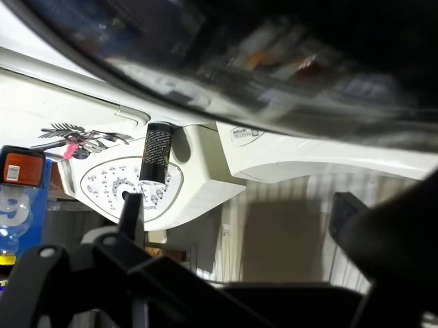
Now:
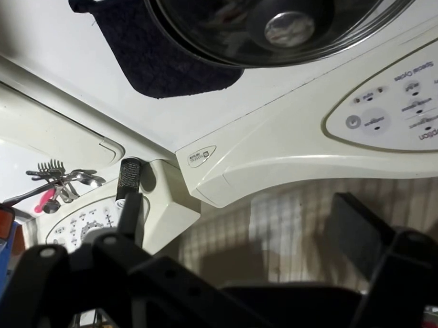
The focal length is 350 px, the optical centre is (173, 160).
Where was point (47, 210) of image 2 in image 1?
[76, 156]
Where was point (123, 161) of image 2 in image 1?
[150, 126]
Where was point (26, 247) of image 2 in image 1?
[64, 183]
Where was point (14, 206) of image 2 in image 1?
[42, 150]
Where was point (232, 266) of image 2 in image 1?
[282, 220]
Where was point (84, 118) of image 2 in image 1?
[88, 90]
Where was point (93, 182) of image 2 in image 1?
[119, 139]
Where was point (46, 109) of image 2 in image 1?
[35, 82]
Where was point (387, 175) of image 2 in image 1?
out of view
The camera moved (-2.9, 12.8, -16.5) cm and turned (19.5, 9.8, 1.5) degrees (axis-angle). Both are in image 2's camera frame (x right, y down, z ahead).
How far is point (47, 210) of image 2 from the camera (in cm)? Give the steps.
Match in image 1: (76, 156)
Lens distortion: small
With the camera's turn undone = (76, 156) rotated by (-19.5, -9.8, -1.5) degrees = (0, 288)
Disparity in y = 288 - 210 = 78 px
Pixels from centre = 288 - 160 = 128 px
Depth = (focal length * move down - pixels from centre * move ahead) / disparity = (350 * 12.8 - 128 * (-16.5)) / 78 = (4480 - (-2112)) / 78 = 6592 / 78 = 84.5 cm
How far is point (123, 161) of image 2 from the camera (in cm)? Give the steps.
Match in image 1: (150, 126)
Lens distortion: small
With the camera's turn undone = (150, 126) rotated by (-19.5, -9.8, -1.5) degrees = (87, 249)
Disparity in y = 249 - 161 = 88 px
Pixels from centre = 249 - 160 = 89 px
Depth = (focal length * move down - pixels from centre * move ahead) / disparity = (350 * 12.8 - 89 * (-16.5)) / 88 = (4480 - (-1468.5)) / 88 = 5948.5 / 88 = 67.6 cm
